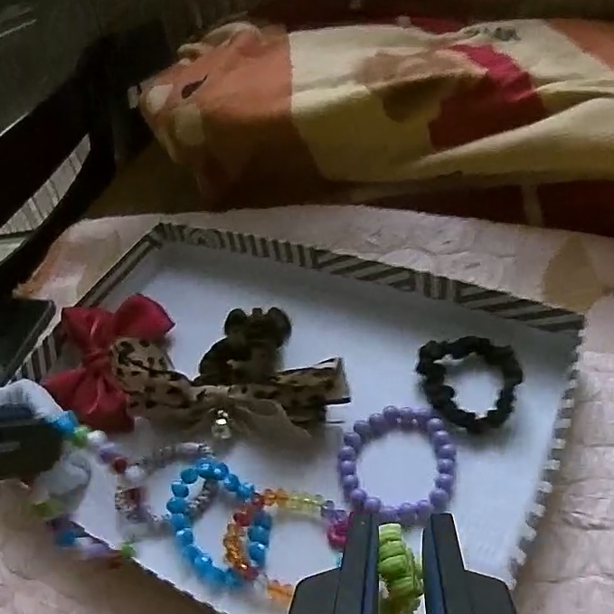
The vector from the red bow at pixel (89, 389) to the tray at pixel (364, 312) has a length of 19 cm.
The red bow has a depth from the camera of 32 cm.
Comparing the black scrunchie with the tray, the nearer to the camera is the black scrunchie.
